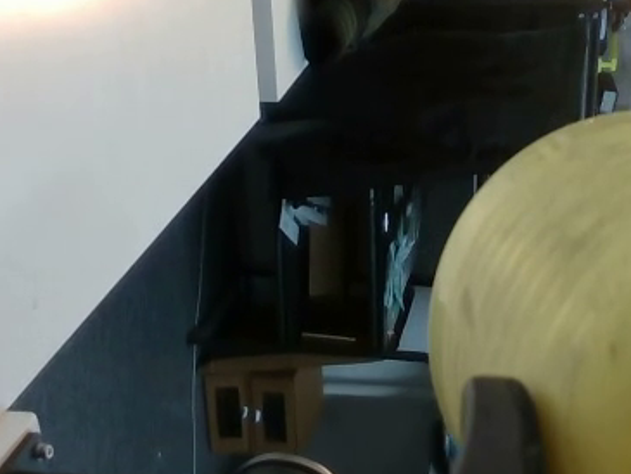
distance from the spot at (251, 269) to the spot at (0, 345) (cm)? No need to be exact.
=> It comes to 303 cm.
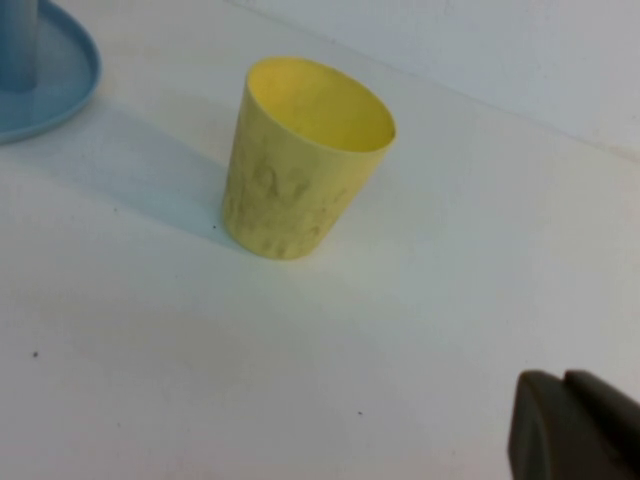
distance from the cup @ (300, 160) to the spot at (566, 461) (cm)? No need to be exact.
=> It comes to 21 cm.
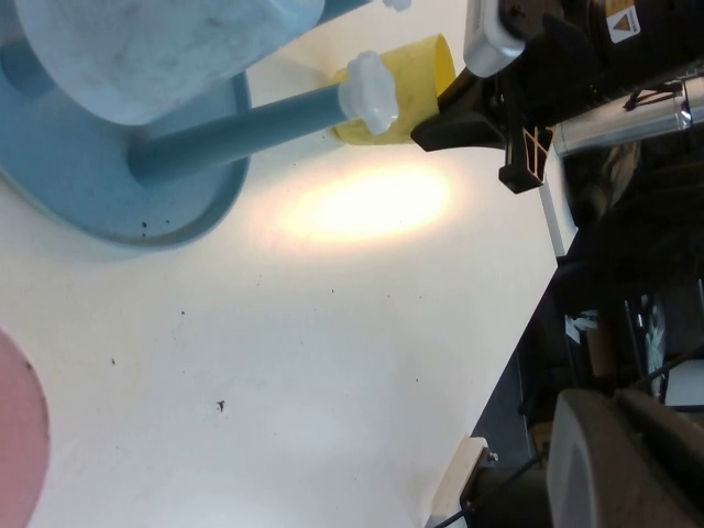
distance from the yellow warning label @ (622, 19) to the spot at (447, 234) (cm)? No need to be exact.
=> It comes to 35 cm.
